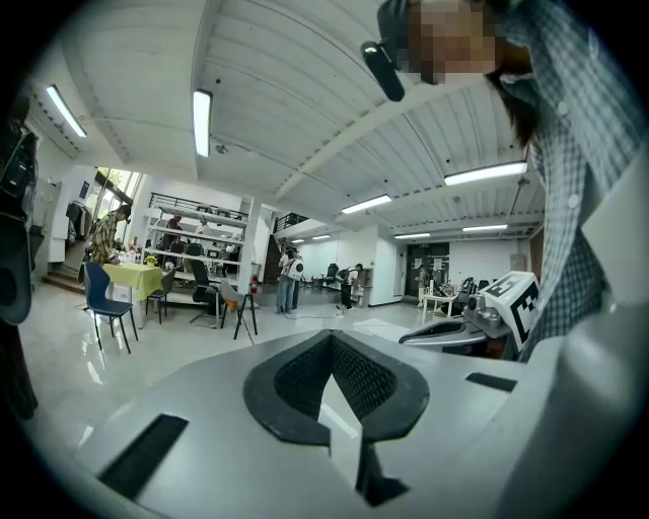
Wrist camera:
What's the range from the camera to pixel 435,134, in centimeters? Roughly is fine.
about 137 centimeters
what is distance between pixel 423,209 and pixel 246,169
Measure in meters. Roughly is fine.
about 4.18 meters
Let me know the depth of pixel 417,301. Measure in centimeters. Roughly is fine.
about 555 centimeters
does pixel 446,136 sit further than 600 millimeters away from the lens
yes
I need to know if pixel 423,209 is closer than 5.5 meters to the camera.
yes
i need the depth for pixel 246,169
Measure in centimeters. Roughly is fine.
about 257 centimeters
